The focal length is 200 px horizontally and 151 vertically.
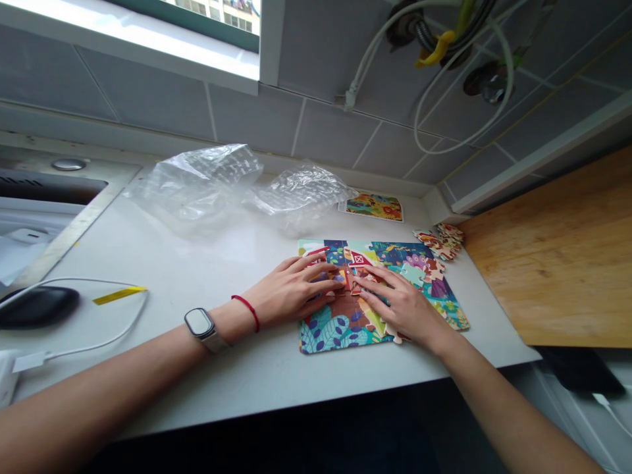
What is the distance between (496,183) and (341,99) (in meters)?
0.387

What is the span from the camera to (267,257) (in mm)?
358

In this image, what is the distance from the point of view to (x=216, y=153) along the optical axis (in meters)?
0.314

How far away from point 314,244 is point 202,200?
0.693 ft

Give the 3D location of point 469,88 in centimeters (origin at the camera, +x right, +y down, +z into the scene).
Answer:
(25.8, -33.1, 30.3)

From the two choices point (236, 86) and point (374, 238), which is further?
point (374, 238)

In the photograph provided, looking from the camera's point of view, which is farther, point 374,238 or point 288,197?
point 374,238

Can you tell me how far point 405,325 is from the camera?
283 millimetres

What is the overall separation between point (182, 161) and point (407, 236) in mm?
467

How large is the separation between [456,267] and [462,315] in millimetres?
136

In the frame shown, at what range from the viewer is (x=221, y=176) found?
32.5 cm

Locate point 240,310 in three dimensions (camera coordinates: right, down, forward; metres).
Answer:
(-0.088, 0.116, 0.261)

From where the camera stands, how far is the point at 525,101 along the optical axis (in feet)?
1.058

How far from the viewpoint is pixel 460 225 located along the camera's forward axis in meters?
0.513

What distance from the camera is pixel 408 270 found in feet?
1.339

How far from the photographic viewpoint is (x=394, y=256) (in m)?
0.425

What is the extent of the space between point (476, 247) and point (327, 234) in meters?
0.380

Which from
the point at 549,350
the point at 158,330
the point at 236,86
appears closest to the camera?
the point at 158,330

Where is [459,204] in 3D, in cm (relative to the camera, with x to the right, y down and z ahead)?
(35.8, -10.6, 46.8)

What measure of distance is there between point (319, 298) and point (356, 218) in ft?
0.837

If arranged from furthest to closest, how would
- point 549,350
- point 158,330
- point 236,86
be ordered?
1. point 549,350
2. point 236,86
3. point 158,330

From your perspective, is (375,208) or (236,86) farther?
(375,208)

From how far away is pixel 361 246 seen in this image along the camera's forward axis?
1.370 ft
